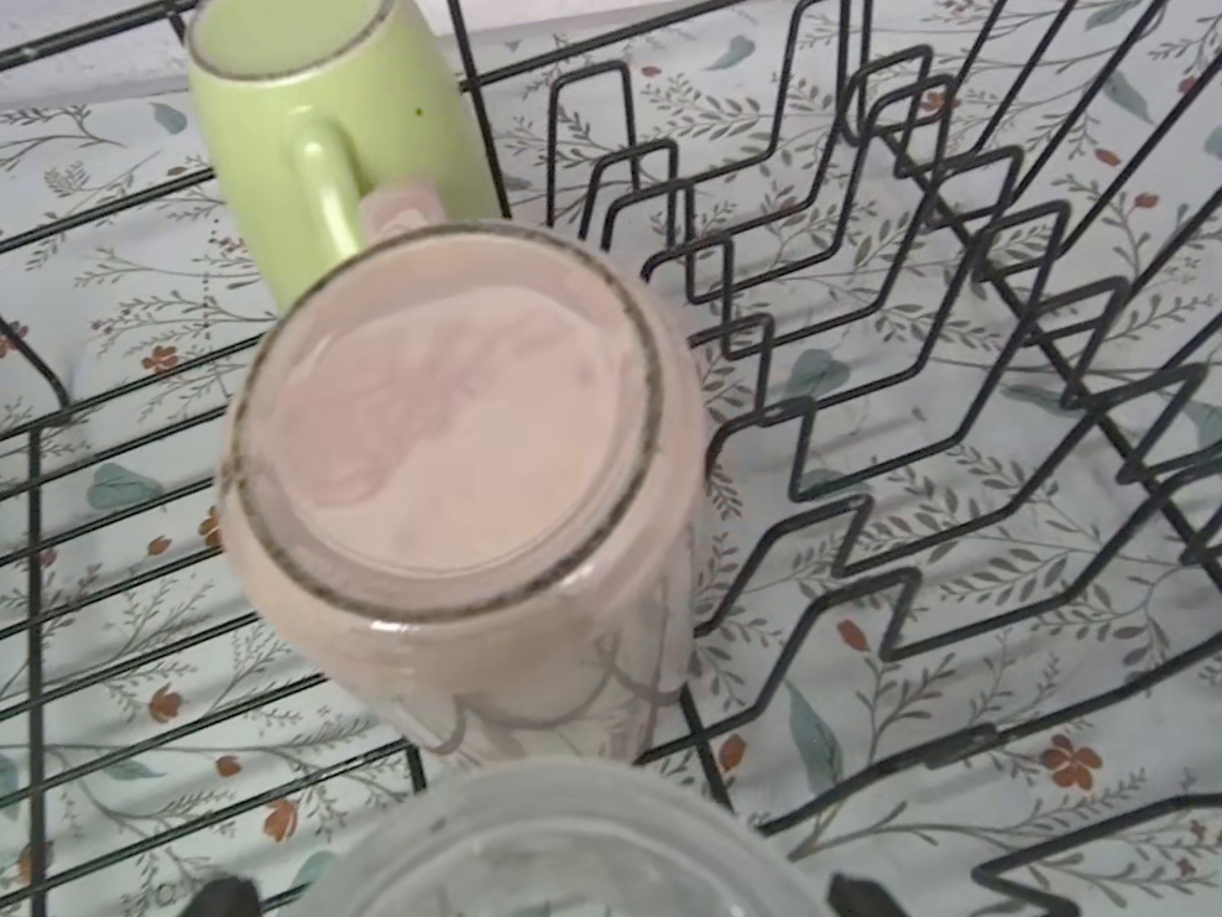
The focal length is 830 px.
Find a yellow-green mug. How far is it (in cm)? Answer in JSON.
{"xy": [335, 118], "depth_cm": 21.0}
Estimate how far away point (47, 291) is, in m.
0.366
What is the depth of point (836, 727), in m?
0.244
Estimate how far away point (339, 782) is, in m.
0.254
